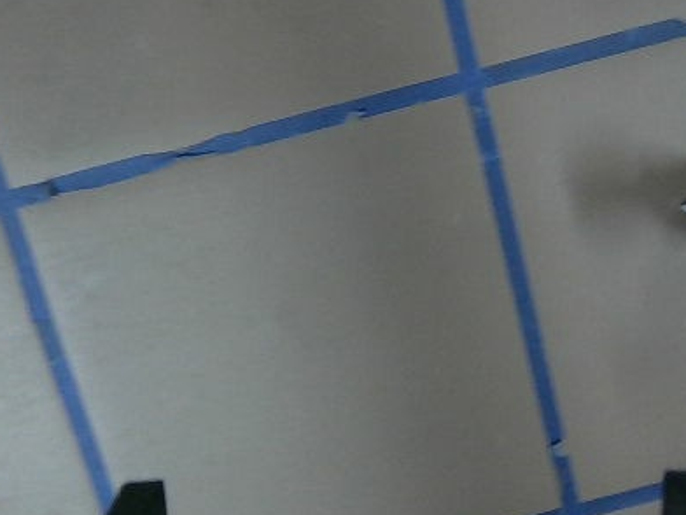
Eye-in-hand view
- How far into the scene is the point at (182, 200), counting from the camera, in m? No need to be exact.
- Somewhere near 0.40 m.
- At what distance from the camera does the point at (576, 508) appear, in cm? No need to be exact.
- About 45 cm from the camera.
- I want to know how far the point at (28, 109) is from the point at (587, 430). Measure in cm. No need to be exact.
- Somewhere around 33 cm.
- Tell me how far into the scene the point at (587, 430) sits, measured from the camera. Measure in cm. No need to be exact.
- Its depth is about 44 cm.
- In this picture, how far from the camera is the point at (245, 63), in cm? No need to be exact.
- Maybe 39 cm.
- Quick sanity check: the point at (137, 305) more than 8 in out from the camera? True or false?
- true
